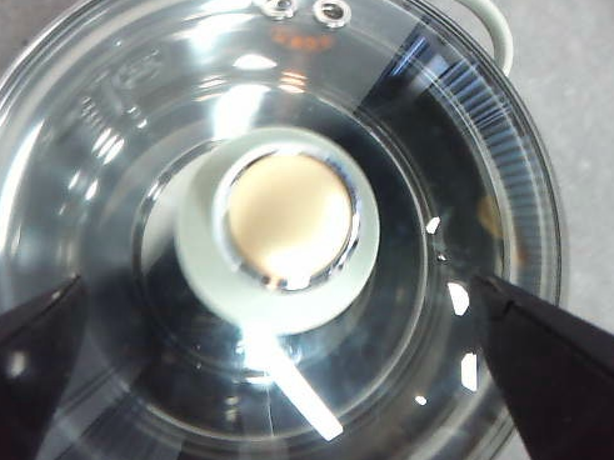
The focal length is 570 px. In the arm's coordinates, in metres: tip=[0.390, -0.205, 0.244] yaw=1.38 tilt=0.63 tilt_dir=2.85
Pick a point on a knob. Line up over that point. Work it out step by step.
Knob: pixel (286, 225)
Where the gripper would land: (268, 303)
Error right in the picture: about 0.005 m
Error up in the picture: about 0.022 m
Picture right, in the arm's axes = (cos(yaw), sin(yaw)) = (cos(1.38), sin(1.38)) = (0.190, 0.982)
Picture up, in the arm's axes = (-sin(yaw), cos(yaw)) = (-0.982, 0.190)
Move = error right * picture right + error up * picture up = 0.005 * (0.190, 0.982) + 0.022 * (-0.982, 0.190) = (-0.021, 0.009) m
New position = tip + move = (0.390, -0.205) + (-0.021, 0.009) = (0.369, -0.196) m
Distance to move = sqrt((-0.021)^2 + 0.009^2) = 0.023 m
Lined up before the move (within 0.02 m)? 0.023 >= 0.02, so no
